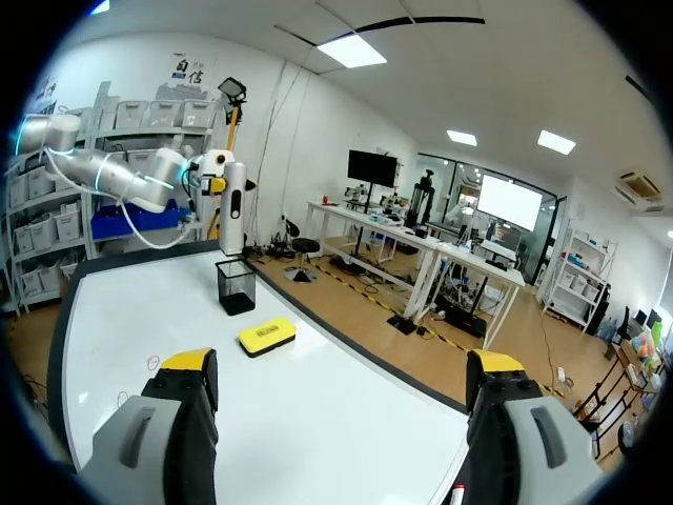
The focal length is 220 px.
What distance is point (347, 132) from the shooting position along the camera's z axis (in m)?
3.273

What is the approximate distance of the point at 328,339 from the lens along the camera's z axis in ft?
1.432

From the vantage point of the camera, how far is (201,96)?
1.330 meters

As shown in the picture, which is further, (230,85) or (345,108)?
(345,108)

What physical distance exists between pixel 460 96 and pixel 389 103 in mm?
1385

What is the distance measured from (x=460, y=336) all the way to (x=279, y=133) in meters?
3.061

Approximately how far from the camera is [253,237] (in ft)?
8.816

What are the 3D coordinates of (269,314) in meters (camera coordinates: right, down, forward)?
(-0.164, 0.127, 0.472)

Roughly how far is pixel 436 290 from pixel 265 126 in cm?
271.1

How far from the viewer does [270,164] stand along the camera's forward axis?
2.502 metres

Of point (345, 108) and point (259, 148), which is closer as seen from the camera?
point (259, 148)

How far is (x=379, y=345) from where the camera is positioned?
5.120ft

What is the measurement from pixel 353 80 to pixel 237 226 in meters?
3.376

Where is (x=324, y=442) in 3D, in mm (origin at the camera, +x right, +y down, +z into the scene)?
(-24, 248, 221)

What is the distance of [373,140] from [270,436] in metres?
4.461

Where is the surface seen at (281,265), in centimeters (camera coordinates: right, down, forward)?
(-71.9, 9.4, 255.3)

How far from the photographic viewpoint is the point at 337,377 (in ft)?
1.128

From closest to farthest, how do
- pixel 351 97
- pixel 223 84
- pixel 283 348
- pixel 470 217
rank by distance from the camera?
pixel 283 348 < pixel 223 84 < pixel 470 217 < pixel 351 97

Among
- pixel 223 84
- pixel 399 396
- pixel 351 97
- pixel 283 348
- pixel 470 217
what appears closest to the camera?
pixel 399 396

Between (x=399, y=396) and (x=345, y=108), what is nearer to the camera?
(x=399, y=396)

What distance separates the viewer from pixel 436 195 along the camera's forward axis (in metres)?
5.245

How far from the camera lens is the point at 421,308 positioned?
184.7 cm

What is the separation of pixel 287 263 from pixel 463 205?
236.5 centimetres
